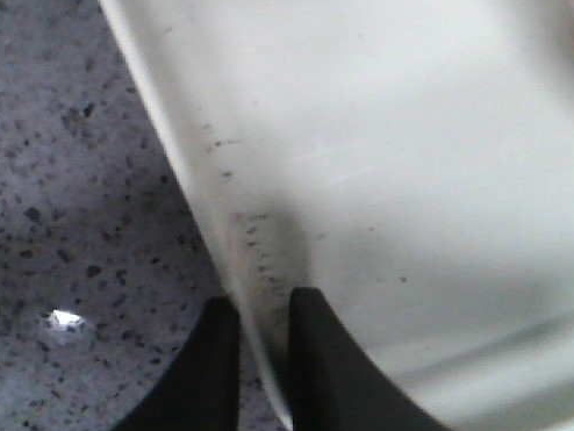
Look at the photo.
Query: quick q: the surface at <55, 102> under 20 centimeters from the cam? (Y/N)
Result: Y
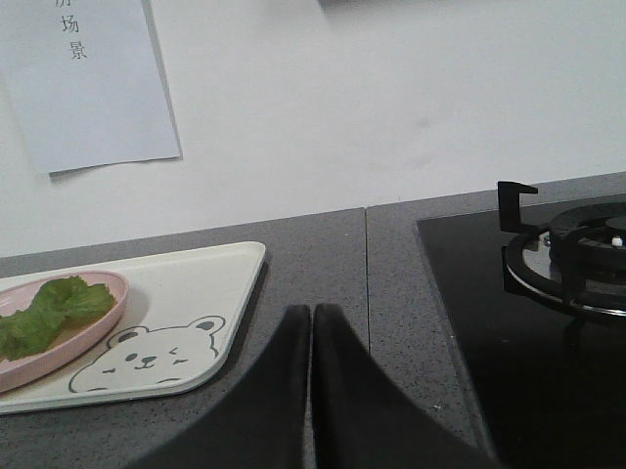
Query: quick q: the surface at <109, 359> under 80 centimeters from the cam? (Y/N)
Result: Y
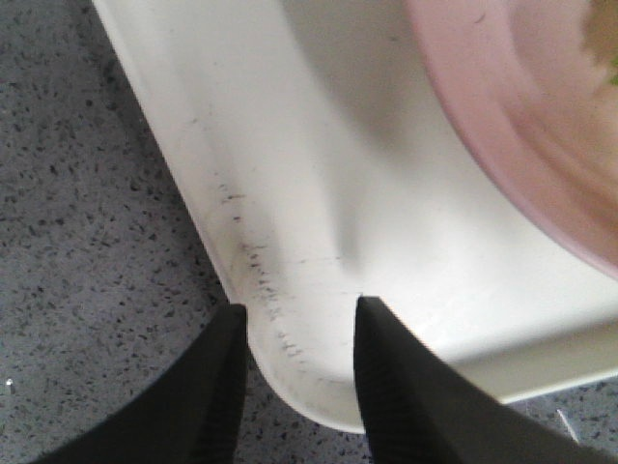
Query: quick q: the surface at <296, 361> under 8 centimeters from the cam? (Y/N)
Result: N
